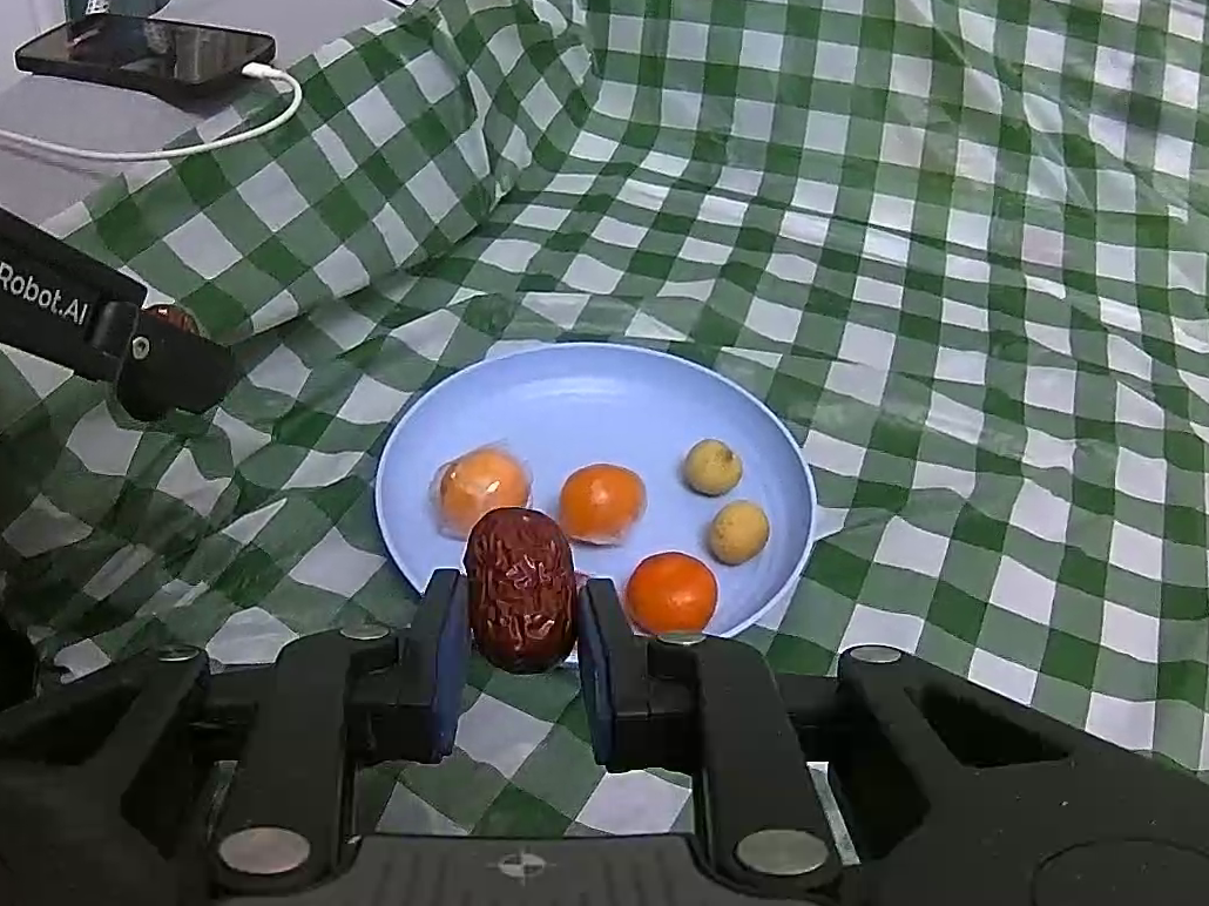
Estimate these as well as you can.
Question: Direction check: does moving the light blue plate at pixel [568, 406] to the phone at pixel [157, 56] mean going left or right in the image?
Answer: left

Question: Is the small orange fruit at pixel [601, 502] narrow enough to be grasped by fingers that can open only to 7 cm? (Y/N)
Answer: Y

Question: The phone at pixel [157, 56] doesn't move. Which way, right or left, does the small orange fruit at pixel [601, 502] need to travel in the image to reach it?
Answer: left

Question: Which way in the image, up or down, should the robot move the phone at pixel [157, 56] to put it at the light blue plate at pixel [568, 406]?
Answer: down

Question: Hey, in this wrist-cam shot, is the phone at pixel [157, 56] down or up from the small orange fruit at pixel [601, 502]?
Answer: up

